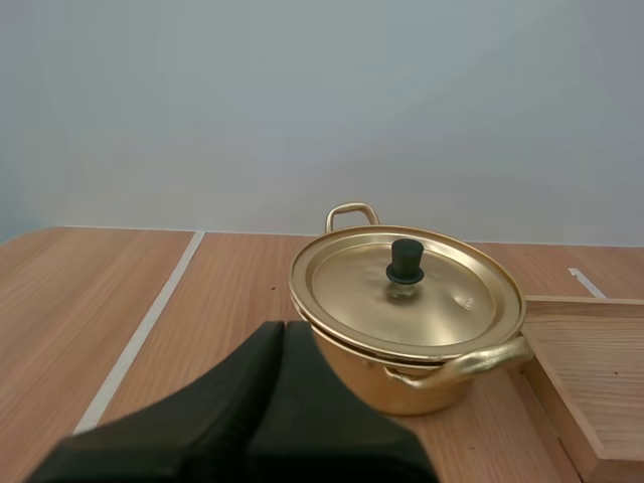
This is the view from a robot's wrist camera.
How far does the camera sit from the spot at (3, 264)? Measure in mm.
419
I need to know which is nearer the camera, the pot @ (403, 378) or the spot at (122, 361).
pot @ (403, 378)
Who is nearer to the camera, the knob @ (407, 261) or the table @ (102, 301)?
knob
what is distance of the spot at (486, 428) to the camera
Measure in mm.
267
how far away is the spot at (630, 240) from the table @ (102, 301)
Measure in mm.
629
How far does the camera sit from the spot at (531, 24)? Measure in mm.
391
